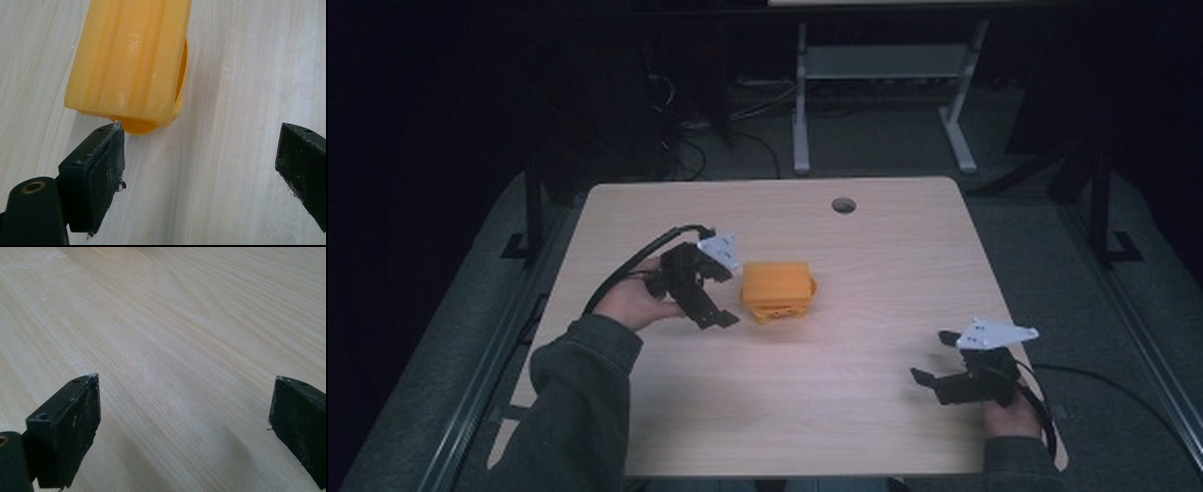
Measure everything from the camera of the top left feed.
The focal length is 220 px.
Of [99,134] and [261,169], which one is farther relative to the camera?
[261,169]

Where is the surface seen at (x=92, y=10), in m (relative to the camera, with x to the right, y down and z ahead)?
(-0.049, -0.078, 0.159)

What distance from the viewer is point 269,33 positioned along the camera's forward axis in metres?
0.227

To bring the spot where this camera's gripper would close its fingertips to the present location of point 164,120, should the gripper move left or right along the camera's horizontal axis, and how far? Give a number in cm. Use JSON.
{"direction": "left", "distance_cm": 1.8}

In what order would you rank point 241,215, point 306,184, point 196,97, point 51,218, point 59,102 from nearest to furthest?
point 51,218 < point 306,184 < point 241,215 < point 196,97 < point 59,102

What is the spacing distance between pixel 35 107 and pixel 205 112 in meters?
0.185

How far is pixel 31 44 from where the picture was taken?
0.270m

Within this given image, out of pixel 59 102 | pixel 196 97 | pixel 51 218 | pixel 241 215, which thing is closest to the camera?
pixel 51 218

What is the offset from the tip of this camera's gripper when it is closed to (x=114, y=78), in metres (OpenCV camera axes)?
(-0.050, -0.036, 0.035)

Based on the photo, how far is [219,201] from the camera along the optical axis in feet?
0.664

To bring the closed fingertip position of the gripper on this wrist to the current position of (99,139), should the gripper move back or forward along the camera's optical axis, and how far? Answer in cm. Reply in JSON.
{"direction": "back", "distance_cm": 3.1}

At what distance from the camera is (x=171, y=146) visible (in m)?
0.220

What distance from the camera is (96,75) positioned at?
0.491 ft

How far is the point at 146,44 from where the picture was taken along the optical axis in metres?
0.148

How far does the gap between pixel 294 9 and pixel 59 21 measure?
26.7 cm

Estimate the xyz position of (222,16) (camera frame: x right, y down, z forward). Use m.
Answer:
(0.066, -0.117, 0.239)

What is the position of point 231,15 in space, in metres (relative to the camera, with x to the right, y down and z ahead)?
(0.076, -0.118, 0.238)

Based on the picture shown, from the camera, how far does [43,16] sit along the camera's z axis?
275 millimetres

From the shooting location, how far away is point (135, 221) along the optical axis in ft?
0.692

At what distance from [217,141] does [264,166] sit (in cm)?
5.0

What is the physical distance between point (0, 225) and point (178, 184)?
6.40 inches

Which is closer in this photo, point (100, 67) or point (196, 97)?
point (100, 67)

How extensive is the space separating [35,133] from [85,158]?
0.688 ft

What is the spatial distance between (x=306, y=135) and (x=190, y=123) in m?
0.146

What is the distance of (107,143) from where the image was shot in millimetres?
81

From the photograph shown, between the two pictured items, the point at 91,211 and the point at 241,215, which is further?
the point at 241,215

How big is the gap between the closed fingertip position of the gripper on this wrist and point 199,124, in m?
0.110
